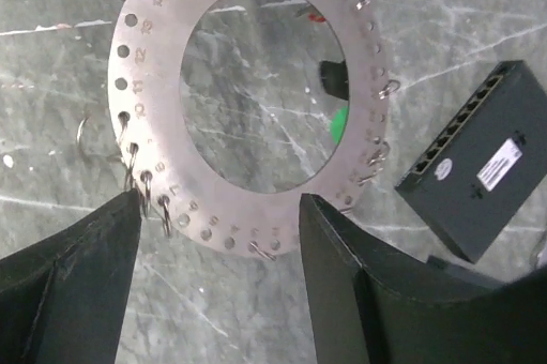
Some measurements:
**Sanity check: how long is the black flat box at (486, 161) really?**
16.0 centimeters

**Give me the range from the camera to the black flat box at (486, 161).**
40.4 centimeters

